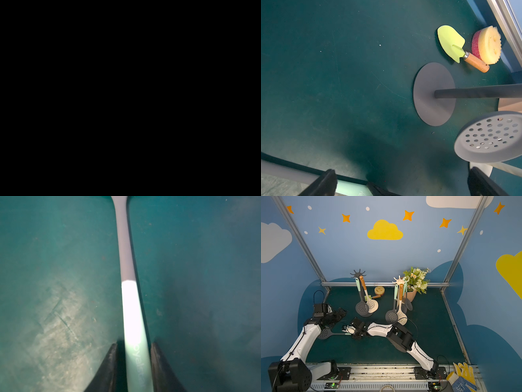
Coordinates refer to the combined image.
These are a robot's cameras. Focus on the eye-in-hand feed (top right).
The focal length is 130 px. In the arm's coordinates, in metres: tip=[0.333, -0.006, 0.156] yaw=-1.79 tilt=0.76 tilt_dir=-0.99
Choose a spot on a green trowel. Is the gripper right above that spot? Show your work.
Green trowel: pixel (451, 42)
Where the gripper would land: (353, 133)
Offset right in the picture ≈ 0.228 m
Offset up in the picture ≈ 0.185 m
Picture right, in the arm's axes = (cos(yaw), sin(yaw)) = (cos(-1.79), sin(-1.79)) = (-0.217, -0.976)
Picture up, in the arm's axes = (-sin(yaw), cos(yaw)) = (0.976, -0.217)
Move = offset right × picture right + offset up × picture up = 0.228 × (-0.217, -0.976) + 0.185 × (0.976, -0.217) = (0.131, -0.263) m
Goal = tip + move = (0.333, -0.006) + (0.131, -0.263) = (0.464, -0.269) m
Distance to move = √(0.131² + (-0.263)²) = 0.294 m
Lined up (within 0.02 m)? 0.294 ≥ 0.02, so no
